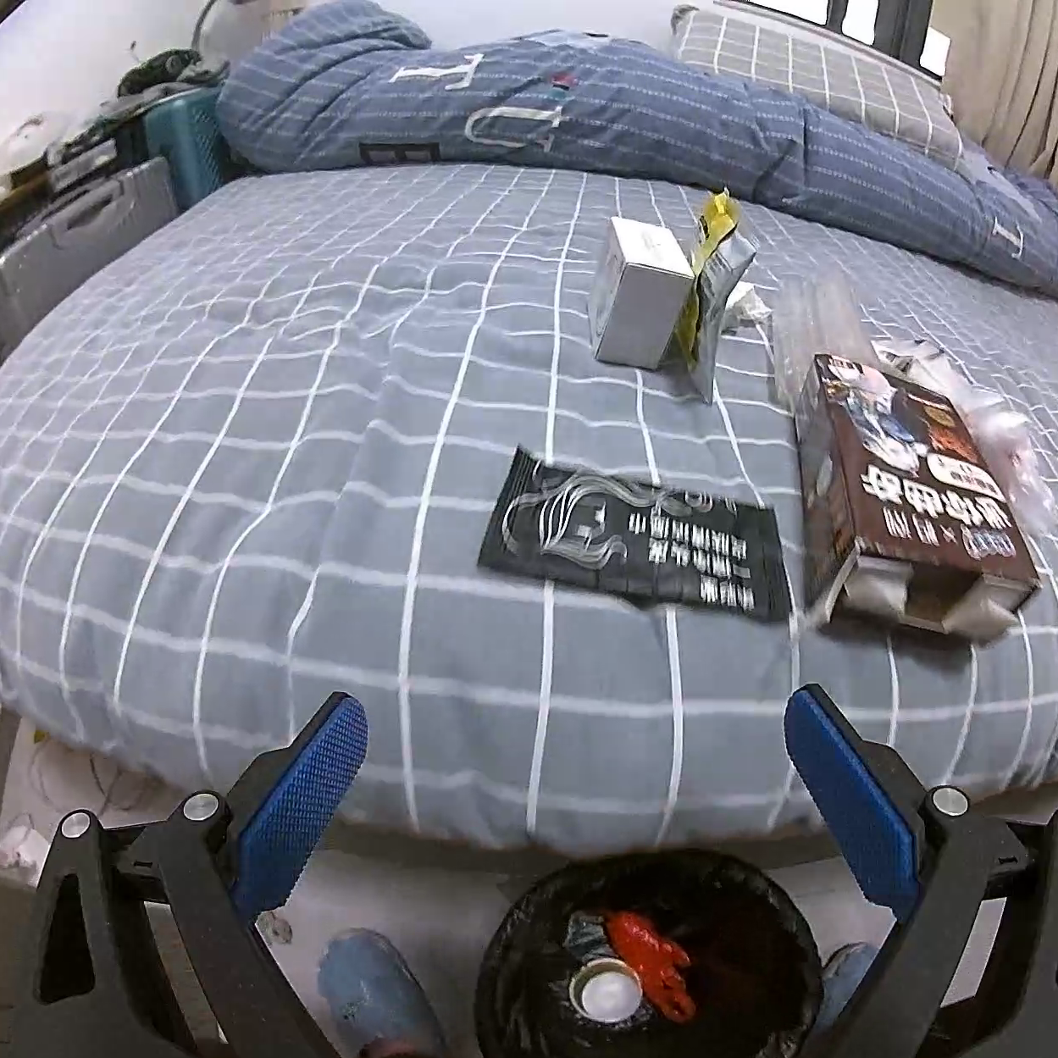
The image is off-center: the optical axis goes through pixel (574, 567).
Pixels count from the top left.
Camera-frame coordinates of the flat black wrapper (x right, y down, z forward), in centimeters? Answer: [2.3, -0.7, 19.9]
